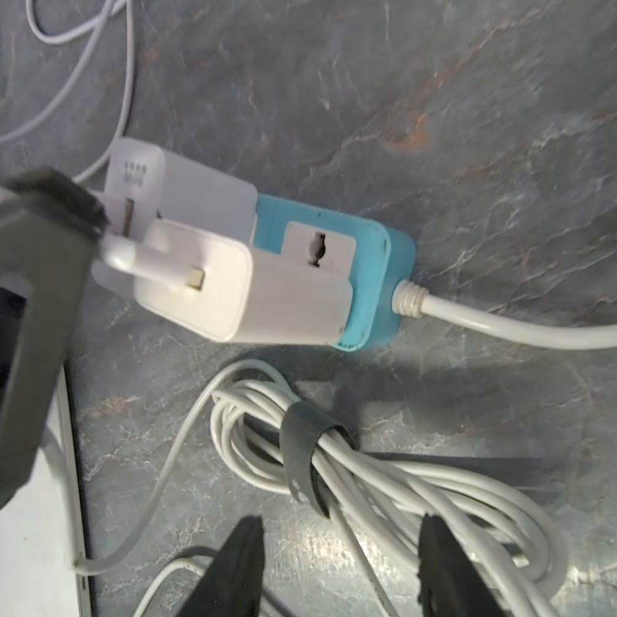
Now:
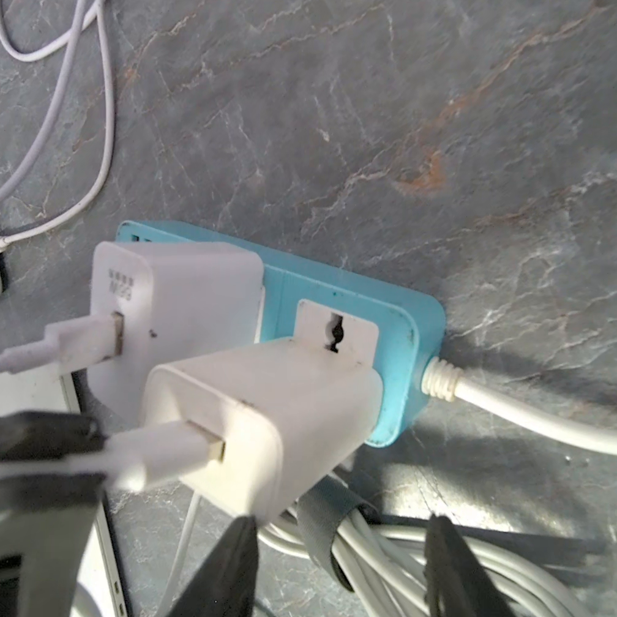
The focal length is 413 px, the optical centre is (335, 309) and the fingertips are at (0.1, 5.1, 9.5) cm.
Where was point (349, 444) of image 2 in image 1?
[321, 336]
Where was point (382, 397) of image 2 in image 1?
[352, 301]
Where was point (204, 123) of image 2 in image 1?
[216, 96]
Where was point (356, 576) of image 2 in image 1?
[332, 479]
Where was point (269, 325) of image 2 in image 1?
[259, 245]
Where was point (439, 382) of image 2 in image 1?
[407, 298]
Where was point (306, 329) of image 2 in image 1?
[292, 248]
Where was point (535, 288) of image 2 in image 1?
[502, 229]
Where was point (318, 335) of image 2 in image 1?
[302, 252]
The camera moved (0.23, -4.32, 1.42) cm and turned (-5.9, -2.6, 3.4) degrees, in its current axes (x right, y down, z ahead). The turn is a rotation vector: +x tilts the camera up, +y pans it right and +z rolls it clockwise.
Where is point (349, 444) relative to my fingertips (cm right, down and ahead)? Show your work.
Same point in image 1: (321, 336)
Lens distortion: small
With the camera's turn undone = (321, 336) rotated by (5.9, 2.6, -3.4) degrees = (340, 294)
Parallax in y = 294 - 444 = -150 px
Pixels from centre = 294 - 309 = -15 px
Depth = (focal length * move down - pixels from centre * move ahead) / parallax = (413 * (-4.32) - (-15) * 1.42) / (-150) = (-1784.16 - (-21.3)) / (-150) = -1762.86 / (-150) = 11.8 cm
Right of the camera ≈ 0.4 cm
Down from the camera ≈ 3.5 cm
From the fingertips = (right, down, depth) - fingertips = (0.4, 3.5, 11.8) - (0.1, 5.1, 9.5) = (0.3, -1.6, 2.3) cm
Would closing now pinch that exact spot? no
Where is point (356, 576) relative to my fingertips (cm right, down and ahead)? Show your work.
Same point in image 1: (332, 479)
Lens distortion: small
With the camera's turn undone = (332, 479) rotated by (5.9, 2.6, -3.4) degrees = (359, 431)
Parallax in y = 431 - 576 = -145 px
Pixels from centre = 431 - 309 = 122 px
Depth = (focal length * move down - pixels from centre * move ahead) / parallax = (413 * (-4.32) - 122 * 1.42) / (-145) = (-1784.16 - 173.24) / (-145) = -1957.4 / (-145) = 13.5 cm
Right of the camera ≈ 0.7 cm
Down from the camera ≈ 8.2 cm
From the fingertips = (right, down, depth) - fingertips = (0.7, 8.2, 13.5) - (0.1, 5.1, 9.5) = (0.6, 3.1, 4.0) cm
Would closing now pinch that exact spot? no
